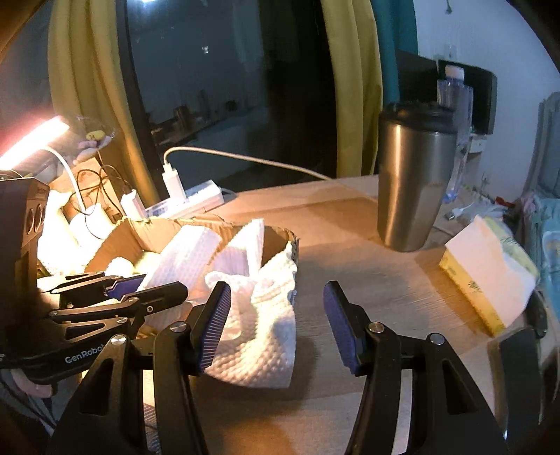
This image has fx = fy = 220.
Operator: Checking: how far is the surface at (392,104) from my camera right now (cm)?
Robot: 17.8 cm
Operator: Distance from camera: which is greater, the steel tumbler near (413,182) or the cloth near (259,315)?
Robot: The steel tumbler
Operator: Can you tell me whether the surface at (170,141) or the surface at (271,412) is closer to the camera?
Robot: The surface at (271,412)
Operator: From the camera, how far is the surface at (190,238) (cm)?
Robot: 18.0 cm
